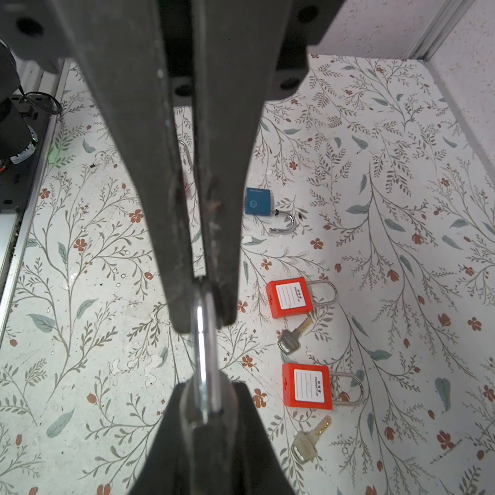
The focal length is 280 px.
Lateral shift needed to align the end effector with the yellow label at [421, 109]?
I don't see a yellow label.
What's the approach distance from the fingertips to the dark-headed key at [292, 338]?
17.8cm in the pointing direction.
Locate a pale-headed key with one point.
[307, 439]
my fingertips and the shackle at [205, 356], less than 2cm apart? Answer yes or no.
No
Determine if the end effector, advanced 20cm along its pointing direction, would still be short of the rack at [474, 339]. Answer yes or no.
I don't see a rack.
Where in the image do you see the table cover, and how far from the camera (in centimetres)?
[84, 386], 28.9cm
